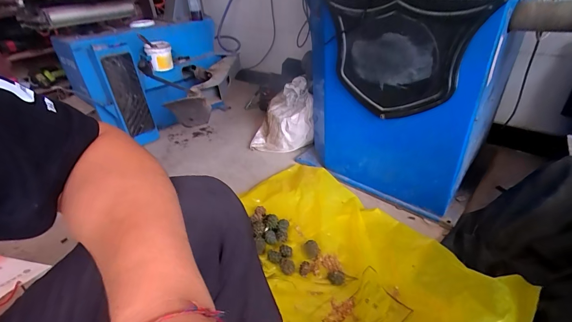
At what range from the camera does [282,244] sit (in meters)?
0.890

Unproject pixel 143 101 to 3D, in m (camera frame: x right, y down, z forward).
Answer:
(-0.666, -0.280, 1.366)

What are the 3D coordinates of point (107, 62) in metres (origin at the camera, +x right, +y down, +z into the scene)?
(-0.745, -0.410, 1.215)

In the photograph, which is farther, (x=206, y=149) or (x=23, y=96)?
(x=206, y=149)

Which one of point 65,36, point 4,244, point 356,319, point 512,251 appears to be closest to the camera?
point 356,319

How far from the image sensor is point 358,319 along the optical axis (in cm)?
69.2

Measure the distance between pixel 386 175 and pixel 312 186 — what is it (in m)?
0.271

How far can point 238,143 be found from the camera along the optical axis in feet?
5.032

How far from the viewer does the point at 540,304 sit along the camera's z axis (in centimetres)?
66.7

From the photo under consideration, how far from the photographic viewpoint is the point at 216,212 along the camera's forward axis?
1.063 ft

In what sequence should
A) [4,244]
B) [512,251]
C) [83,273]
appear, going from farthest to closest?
[4,244]
[512,251]
[83,273]

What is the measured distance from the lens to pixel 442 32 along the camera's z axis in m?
0.717

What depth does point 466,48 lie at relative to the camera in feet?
2.252

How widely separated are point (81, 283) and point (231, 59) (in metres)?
1.461

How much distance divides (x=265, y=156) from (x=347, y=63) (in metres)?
0.620

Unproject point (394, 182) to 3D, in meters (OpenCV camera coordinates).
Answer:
(0.388, 0.075, 1.045)

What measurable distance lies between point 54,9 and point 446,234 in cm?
172.3

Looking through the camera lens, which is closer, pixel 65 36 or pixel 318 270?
pixel 318 270

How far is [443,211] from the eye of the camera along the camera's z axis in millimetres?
947

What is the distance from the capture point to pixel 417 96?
0.804m

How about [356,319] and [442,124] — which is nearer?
[356,319]

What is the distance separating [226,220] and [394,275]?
2.095 ft
